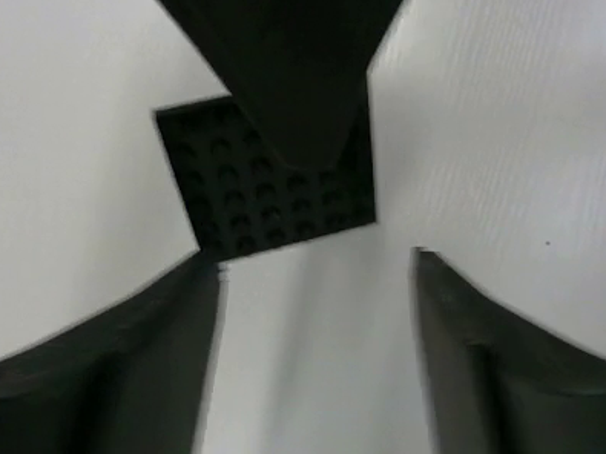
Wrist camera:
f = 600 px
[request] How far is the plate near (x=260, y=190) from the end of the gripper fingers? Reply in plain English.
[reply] Distance from the claw tips to the plate near (x=260, y=190) is estimated at 2.4 cm.
